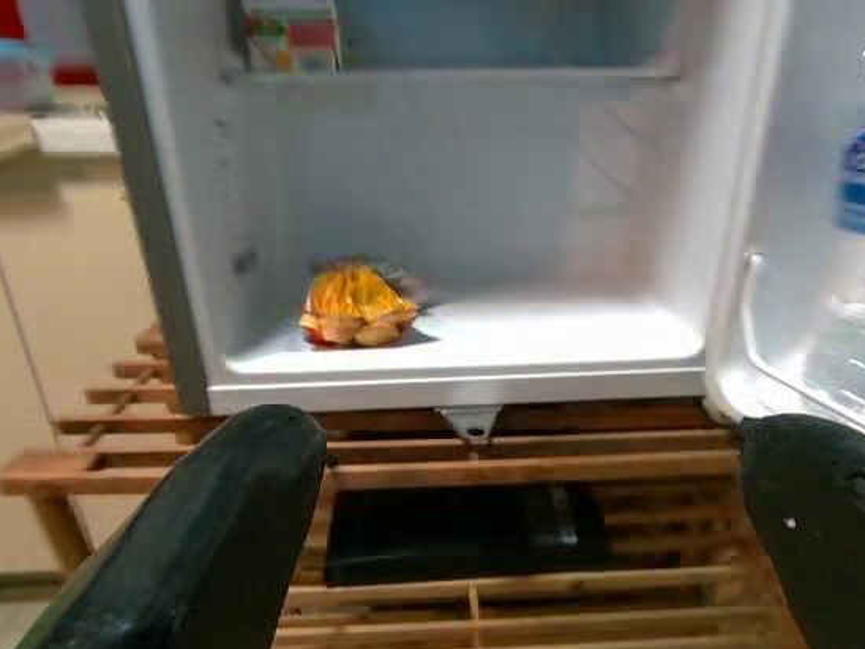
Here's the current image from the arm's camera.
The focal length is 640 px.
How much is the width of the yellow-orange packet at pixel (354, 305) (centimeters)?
8.2
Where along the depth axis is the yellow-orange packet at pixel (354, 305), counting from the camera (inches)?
18.0
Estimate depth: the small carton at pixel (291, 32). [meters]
0.458
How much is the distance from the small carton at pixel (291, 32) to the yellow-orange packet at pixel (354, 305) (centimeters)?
20.3
